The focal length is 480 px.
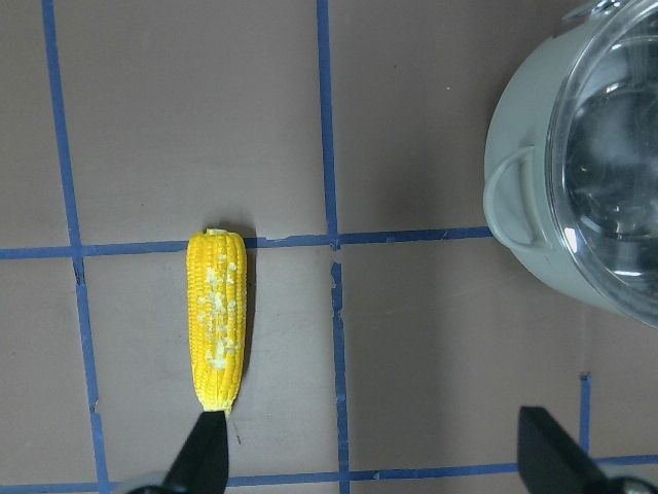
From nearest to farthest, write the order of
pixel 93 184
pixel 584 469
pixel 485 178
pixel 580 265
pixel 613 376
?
1. pixel 584 469
2. pixel 580 265
3. pixel 485 178
4. pixel 93 184
5. pixel 613 376

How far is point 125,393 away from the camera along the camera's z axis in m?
0.459

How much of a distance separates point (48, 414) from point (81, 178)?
0.758ft

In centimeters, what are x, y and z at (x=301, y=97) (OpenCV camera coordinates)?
(-2.7, -13.4, 42.3)

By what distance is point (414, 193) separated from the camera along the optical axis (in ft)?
1.427

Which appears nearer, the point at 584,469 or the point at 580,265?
the point at 584,469

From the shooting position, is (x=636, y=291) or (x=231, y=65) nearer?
(x=636, y=291)

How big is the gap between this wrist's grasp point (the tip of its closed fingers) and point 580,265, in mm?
211

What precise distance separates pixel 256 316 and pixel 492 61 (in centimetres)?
31.4

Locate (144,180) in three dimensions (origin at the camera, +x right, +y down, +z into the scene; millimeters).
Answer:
(-170, -62, 432)

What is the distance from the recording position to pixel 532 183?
314 mm

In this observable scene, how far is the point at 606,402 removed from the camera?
1.523ft

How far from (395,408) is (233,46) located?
0.365m

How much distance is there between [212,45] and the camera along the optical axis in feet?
1.365

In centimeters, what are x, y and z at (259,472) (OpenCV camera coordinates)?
(-7.1, 22.2, 47.2)

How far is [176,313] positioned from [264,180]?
0.494ft

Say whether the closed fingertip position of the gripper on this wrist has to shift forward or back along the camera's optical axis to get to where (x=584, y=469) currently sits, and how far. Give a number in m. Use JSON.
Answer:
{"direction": "back", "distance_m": 0.050}

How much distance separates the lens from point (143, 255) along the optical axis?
17.38 inches

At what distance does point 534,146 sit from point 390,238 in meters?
0.161

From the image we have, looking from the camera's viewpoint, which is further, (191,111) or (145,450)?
(145,450)

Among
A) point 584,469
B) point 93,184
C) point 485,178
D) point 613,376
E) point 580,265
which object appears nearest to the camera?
point 584,469

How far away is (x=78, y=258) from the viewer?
441 mm

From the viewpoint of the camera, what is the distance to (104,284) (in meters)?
0.444

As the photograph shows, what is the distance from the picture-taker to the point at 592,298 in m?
0.335

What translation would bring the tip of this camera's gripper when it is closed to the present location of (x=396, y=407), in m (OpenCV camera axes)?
(0.050, 0.096, 0.303)

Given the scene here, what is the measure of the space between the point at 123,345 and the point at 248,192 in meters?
0.188

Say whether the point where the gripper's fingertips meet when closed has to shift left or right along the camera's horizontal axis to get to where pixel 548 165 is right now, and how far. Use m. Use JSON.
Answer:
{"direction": "right", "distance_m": 0.124}
